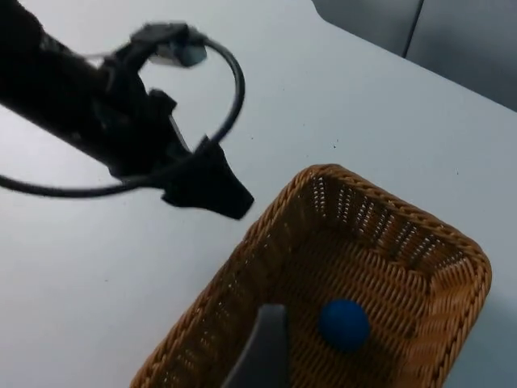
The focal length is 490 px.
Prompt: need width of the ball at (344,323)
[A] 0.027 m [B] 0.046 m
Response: B

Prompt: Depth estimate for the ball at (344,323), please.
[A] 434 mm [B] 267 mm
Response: A

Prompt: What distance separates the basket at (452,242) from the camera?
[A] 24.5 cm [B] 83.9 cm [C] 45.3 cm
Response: C

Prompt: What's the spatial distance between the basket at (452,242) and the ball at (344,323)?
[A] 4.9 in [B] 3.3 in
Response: A

